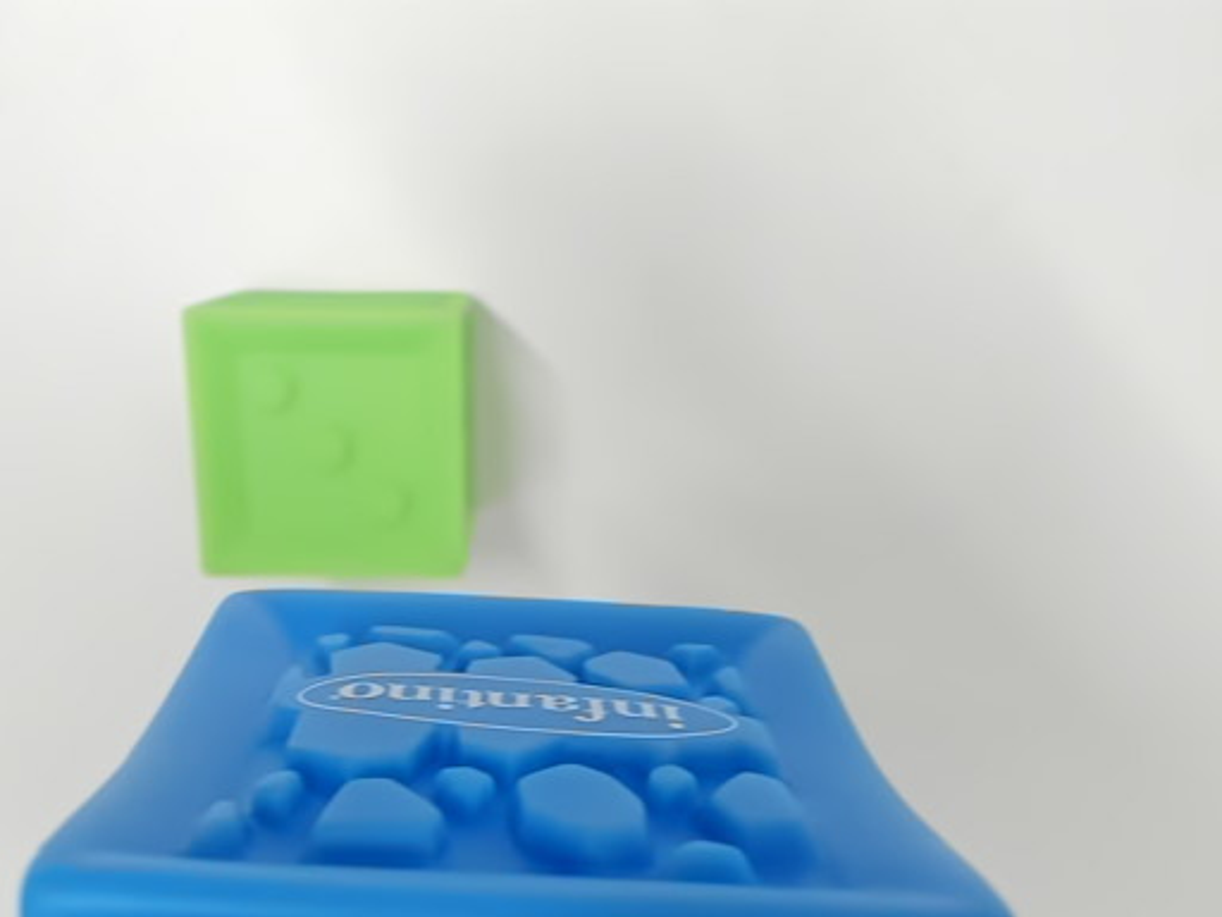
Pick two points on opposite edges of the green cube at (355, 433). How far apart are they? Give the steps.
True size ≈ 5.4 cm
Edges: (194, 433), (468, 433)
Size in pixels = 468 - 194 = 274 px
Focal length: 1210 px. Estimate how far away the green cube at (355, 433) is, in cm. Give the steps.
Depth = focal length × true size / size in pixels = 1210 × 5.4 / 274 = 23.8 cm
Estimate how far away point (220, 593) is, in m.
0.300
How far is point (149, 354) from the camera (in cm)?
28.4
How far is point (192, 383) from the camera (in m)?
0.235
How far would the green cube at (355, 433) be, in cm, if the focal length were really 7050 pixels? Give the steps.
Depth = focal length × true size / size in pixels = 7050 × 5.4 / 274 = 138.9 cm
